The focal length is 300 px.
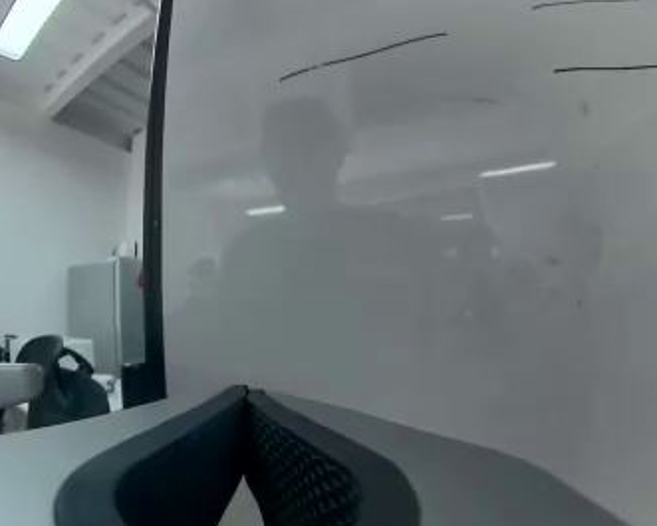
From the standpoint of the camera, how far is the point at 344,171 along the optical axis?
19.3 centimetres

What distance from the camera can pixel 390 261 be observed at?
7.20 inches

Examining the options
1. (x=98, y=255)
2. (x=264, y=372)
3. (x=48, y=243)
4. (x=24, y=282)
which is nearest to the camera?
(x=264, y=372)

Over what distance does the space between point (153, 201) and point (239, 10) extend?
0.208 metres

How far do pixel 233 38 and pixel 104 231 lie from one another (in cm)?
269.0

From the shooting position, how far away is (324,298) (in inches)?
7.46

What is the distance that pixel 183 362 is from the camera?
0.206 metres

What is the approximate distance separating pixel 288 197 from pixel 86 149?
2.900 metres

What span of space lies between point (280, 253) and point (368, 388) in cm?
10.0

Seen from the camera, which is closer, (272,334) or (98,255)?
(272,334)

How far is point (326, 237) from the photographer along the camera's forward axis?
19.2 centimetres

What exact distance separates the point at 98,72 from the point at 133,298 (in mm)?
1661

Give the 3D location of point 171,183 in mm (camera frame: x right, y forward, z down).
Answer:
(-130, 223, -67)

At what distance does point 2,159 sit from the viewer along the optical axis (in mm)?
1290

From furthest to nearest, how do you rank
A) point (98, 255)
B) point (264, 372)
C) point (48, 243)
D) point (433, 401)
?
point (98, 255)
point (48, 243)
point (264, 372)
point (433, 401)

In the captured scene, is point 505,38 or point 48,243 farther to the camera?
point 48,243

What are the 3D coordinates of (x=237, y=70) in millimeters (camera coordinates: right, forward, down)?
(-72, 219, -166)

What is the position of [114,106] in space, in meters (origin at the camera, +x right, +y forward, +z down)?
(-1.893, 2.037, -1.432)

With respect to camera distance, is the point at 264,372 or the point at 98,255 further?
the point at 98,255

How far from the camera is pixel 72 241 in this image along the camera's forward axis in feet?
6.104

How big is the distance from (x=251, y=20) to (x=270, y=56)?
0.058m

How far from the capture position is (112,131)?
2.236 metres

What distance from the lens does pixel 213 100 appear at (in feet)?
0.724
